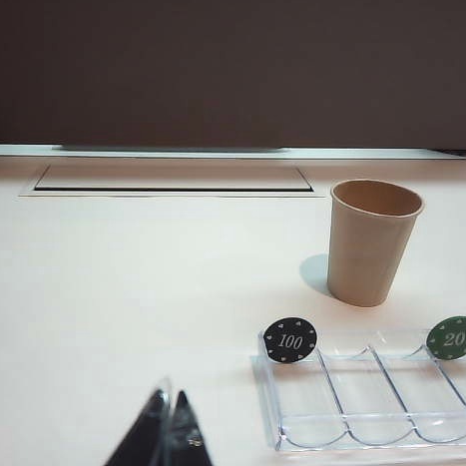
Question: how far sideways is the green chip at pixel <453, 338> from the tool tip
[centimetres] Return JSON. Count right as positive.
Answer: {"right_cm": 18.0}

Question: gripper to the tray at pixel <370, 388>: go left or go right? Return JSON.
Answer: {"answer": "right"}

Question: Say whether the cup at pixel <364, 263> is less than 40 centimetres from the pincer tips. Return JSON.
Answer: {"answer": true}

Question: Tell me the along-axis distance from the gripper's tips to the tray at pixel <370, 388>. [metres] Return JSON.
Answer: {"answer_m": 0.154}

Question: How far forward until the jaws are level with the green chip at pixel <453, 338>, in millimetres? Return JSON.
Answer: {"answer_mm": 184}

